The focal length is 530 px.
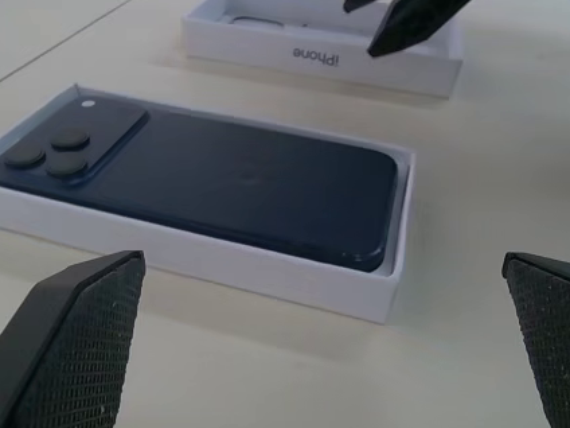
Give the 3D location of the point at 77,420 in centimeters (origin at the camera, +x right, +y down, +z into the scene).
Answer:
(-2.8, 2.8, 7.0)

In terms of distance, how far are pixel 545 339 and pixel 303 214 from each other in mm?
116

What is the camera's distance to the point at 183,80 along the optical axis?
0.348 m

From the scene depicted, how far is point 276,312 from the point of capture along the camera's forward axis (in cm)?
19.3

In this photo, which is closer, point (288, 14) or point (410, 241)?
point (410, 241)

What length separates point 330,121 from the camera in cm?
31.5

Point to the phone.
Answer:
(210, 170)

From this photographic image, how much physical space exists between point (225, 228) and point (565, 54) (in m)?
0.368

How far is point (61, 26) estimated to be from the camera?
16.08 inches

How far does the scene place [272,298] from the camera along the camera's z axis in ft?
0.650

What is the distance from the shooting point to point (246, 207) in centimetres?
20.0

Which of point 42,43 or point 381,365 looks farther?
point 42,43

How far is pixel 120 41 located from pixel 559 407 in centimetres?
38.6

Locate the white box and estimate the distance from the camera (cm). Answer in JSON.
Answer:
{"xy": [183, 248], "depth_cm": 19.1}

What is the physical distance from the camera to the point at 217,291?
0.657 ft

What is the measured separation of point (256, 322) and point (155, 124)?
0.348 ft

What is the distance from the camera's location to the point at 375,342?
184mm

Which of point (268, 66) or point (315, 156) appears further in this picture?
point (268, 66)

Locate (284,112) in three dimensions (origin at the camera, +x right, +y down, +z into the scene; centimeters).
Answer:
(-0.1, -6.1, 32.1)
